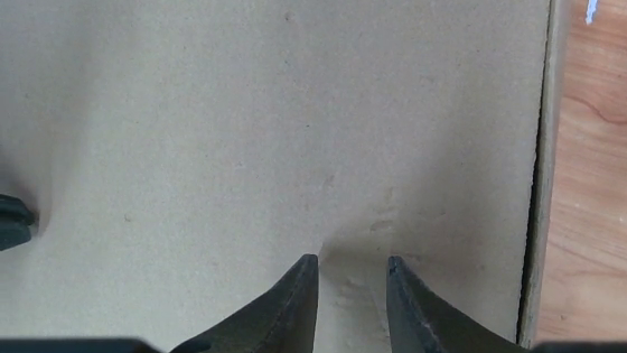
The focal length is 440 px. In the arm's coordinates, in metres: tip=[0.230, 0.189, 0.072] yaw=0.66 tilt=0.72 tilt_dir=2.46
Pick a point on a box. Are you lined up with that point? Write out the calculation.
Box: pixel (225, 110)
Where the gripper would land if lowered vertically: (343, 256)
Gap right in the image ≈ -0.042 m
Gap up in the image ≈ 0.053 m
Image right, in the arm's axes = (cos(yaw), sin(yaw)) = (cos(0.66), sin(0.66)) = (0.790, 0.613)
Image up, in the arm's axes = (-sin(yaw), cos(yaw)) = (-0.613, 0.790)
Move = gap right · image right + gap up · image up = -0.042 · (0.790, 0.613) + 0.053 · (-0.613, 0.790) = (-0.066, 0.016) m
Goal = tip + move = (0.230, 0.189) + (-0.066, 0.016) = (0.164, 0.205) m
Distance to move = √((-0.066)² + 0.016²) = 0.068 m
Lined up (within 0.02 m)? 0.068 ≥ 0.02, so no
